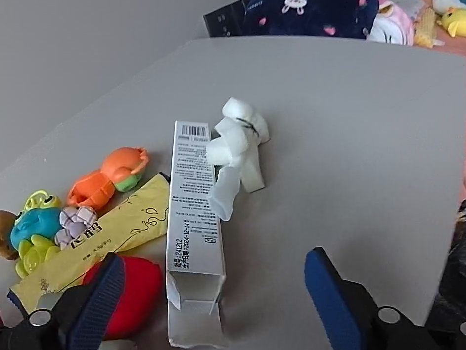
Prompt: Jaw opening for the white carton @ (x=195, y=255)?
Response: roughly 2.6 cm

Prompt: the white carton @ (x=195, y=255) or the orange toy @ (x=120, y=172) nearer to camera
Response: Pretty sure it's the white carton.

